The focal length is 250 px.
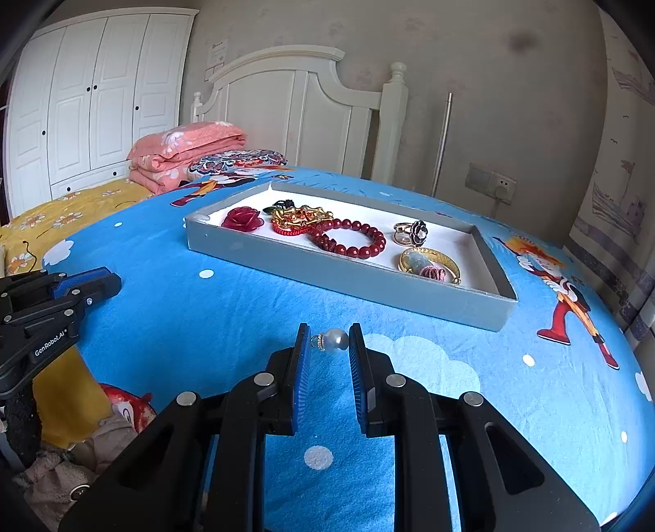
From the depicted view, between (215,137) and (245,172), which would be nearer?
(245,172)

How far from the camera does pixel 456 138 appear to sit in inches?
27.35

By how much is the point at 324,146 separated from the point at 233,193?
693 millimetres

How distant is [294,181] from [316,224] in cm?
24.5

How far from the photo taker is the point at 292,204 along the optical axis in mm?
328

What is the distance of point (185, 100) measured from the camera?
1527mm

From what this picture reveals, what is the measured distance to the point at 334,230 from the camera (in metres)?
0.289

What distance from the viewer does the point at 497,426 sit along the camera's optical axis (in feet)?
0.164

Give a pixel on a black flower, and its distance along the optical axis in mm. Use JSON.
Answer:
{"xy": [412, 233], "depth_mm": 264}

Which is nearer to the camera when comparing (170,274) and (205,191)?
(170,274)

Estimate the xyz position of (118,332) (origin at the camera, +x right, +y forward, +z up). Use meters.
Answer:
(-0.145, 0.124, -0.042)

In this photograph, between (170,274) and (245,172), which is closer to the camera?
(170,274)

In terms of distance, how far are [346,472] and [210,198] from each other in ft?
1.296

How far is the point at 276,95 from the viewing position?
979mm

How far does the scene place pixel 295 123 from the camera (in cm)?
98.5

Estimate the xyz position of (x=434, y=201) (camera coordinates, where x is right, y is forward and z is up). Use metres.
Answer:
(0.227, 0.496, 0.149)

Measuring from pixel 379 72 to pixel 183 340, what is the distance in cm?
104.0

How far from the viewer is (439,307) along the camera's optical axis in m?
0.172
